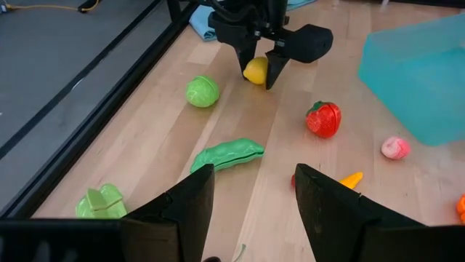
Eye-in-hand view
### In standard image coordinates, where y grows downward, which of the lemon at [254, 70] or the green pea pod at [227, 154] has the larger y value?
the green pea pod

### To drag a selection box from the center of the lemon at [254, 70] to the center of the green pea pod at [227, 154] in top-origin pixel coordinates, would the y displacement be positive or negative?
positive

